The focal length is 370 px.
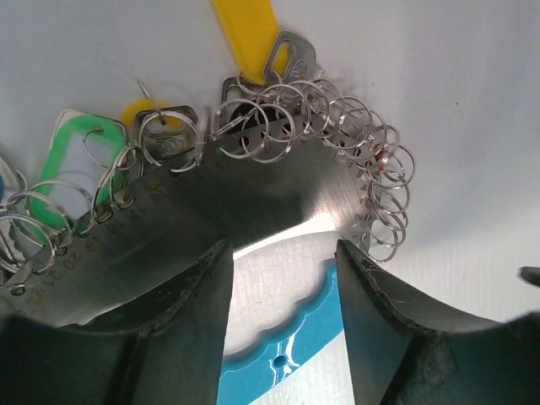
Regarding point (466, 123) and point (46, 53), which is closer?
point (46, 53)

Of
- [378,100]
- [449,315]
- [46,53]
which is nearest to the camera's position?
[449,315]

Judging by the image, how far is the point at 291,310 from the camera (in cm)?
17.6

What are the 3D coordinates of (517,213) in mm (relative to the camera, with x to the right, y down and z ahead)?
(159, 7, 224)

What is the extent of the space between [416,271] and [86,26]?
19.0cm

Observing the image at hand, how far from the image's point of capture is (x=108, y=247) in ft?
0.425

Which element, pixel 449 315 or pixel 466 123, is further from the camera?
pixel 466 123

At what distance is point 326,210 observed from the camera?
16.5cm

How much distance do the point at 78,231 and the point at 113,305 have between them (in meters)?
0.031

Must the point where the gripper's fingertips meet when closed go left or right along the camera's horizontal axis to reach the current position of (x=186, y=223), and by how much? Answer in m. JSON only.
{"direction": "left", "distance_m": 0.038}

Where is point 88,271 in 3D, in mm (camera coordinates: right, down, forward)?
(-63, 24, 129)

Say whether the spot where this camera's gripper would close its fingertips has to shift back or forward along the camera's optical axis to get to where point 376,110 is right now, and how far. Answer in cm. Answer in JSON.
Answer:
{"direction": "forward", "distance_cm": 1.9}

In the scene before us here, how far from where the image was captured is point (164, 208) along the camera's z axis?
13.6 centimetres

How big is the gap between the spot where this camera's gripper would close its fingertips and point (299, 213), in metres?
0.019

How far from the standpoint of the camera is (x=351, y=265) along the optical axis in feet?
0.370

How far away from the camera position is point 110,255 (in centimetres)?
13.1

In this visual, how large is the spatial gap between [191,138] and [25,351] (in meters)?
0.105

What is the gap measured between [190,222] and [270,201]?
1.33 inches

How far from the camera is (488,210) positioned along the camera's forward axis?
213 millimetres

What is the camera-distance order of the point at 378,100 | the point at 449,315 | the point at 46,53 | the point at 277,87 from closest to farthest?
the point at 449,315, the point at 46,53, the point at 277,87, the point at 378,100

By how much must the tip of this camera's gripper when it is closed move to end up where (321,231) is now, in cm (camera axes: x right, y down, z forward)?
(1.8, -0.5, 1.9)

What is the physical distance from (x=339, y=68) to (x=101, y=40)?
0.093 metres

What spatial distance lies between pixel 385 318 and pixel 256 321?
0.353 ft

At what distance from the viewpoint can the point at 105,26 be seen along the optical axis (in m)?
0.124

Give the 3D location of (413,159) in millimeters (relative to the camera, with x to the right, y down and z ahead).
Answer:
(73, -22, 182)

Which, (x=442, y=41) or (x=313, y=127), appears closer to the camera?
(x=313, y=127)

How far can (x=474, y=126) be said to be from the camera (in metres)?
0.193
